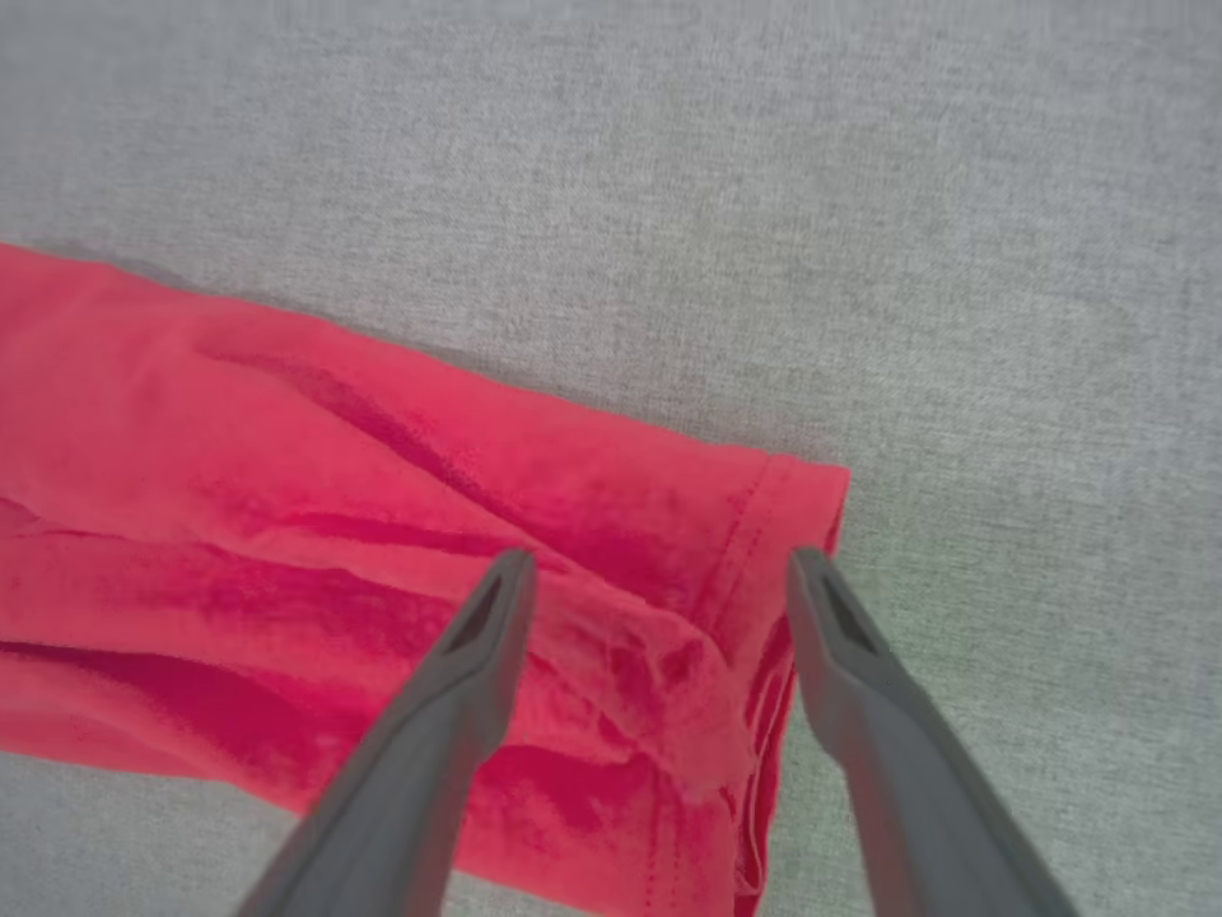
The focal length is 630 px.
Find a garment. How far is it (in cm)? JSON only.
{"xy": [214, 510], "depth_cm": 14.0}
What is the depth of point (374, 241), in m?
0.168
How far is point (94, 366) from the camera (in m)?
0.149
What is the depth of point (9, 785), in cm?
19.2
